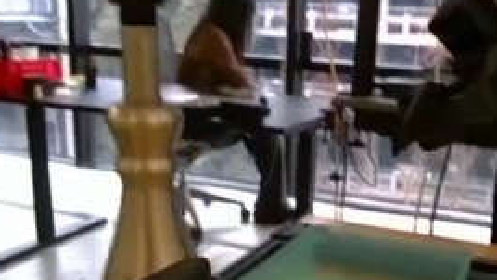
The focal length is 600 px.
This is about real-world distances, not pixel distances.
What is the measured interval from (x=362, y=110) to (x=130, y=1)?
93.0 cm

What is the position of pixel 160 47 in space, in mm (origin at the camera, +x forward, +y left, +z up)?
(337, 45, 49)

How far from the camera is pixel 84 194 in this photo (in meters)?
3.84

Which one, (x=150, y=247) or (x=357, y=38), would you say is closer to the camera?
(x=150, y=247)

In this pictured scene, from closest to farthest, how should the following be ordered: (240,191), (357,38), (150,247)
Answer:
1. (150,247)
2. (357,38)
3. (240,191)

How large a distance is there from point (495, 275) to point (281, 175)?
199.3cm

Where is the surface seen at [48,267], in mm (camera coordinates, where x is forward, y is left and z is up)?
(2879, 890, -589)

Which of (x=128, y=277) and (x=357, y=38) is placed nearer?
(x=128, y=277)

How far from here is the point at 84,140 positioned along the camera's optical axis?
4.34 metres

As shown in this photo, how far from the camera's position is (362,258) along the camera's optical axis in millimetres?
697

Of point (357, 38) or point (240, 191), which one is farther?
point (240, 191)

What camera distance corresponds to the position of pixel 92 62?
4110 mm

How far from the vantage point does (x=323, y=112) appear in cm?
239.7

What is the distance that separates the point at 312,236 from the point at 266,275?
0.11 m

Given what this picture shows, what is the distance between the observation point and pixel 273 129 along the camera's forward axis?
7.071 feet

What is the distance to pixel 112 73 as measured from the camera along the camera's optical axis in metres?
4.04

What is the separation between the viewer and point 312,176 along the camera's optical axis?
8.057ft

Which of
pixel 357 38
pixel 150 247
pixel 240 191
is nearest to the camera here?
pixel 150 247

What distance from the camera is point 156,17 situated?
0.33 metres

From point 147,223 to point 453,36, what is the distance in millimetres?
317

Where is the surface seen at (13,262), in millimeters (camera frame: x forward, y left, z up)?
(2928, 1057, -569)

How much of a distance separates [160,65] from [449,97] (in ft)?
0.94

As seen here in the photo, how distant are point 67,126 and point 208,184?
127.4cm
